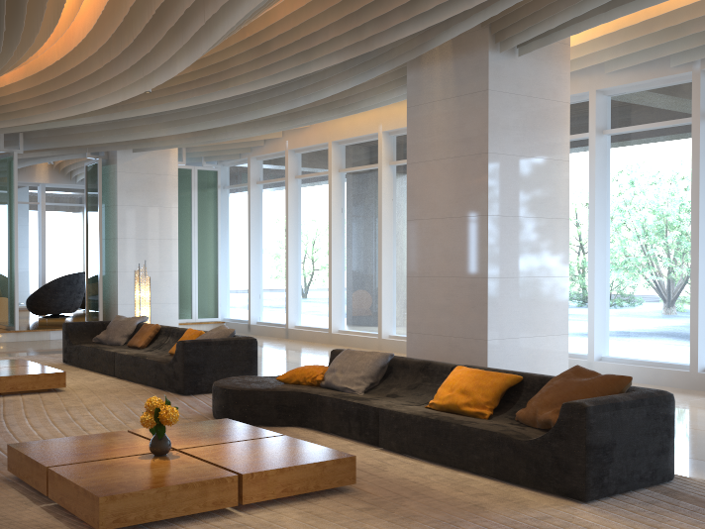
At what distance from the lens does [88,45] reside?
34.0 ft

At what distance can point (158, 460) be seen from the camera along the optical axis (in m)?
5.14

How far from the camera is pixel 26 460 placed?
207 inches

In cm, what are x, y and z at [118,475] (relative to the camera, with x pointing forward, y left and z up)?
(477, 128, -115)

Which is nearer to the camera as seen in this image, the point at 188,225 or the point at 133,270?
the point at 133,270

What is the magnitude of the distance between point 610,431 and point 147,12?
6040mm

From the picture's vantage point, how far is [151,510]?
447 cm

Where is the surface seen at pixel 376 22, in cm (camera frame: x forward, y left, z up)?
(841, -23, 230)

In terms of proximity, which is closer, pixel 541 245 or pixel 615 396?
pixel 615 396

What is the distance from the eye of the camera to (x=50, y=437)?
6.89 meters

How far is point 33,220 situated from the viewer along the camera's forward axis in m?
23.1

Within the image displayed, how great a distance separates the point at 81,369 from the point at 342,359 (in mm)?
5196

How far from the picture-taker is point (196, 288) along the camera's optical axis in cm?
1796

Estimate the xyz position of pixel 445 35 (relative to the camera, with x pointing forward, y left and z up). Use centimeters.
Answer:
(841, -88, 218)

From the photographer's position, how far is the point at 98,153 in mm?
17146

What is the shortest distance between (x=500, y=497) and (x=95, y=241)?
43.3 ft

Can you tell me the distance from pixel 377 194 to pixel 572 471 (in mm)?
9764

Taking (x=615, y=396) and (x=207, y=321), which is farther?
(x=207, y=321)

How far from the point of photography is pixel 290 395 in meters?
7.34

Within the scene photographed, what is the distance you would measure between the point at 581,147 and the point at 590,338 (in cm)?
242

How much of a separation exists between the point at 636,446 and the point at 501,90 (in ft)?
15.2

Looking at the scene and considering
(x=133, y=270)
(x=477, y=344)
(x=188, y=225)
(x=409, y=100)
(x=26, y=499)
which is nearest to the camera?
(x=26, y=499)

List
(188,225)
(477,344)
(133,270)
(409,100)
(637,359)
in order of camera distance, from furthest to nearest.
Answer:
(188,225), (133,270), (637,359), (409,100), (477,344)
